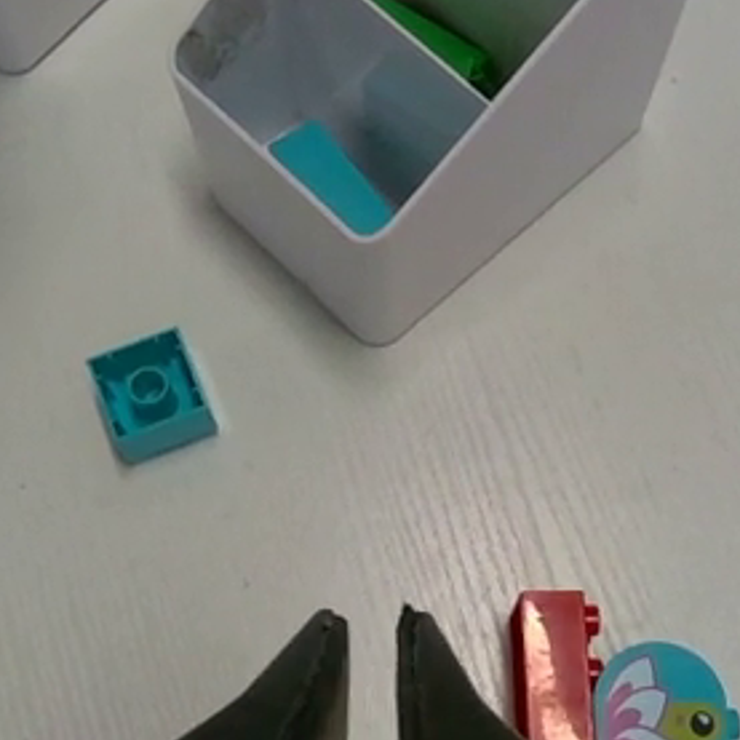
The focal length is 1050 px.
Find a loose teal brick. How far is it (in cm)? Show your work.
Position in the image: (150, 391)
Edges: (130, 342), (170, 449)
Apparent size = √((170 - 130)² + (449 - 342)²) = 114 px
Real size ≈ 3.8 cm
Depth = focal length · real size / apparent size = 1050 · 3.8 / 114 = 35.0 cm
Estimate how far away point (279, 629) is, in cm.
33.5
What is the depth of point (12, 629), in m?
0.335
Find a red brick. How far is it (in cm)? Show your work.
Position in the image: (557, 679)
Edges: (514, 693), (591, 693)
Apparent size = 591 - 514 = 77 px
Real size ≈ 2.2 cm
Depth = focal length · real size / apparent size = 1050 · 2.2 / 77 = 30.0 cm
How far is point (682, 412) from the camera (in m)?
0.357
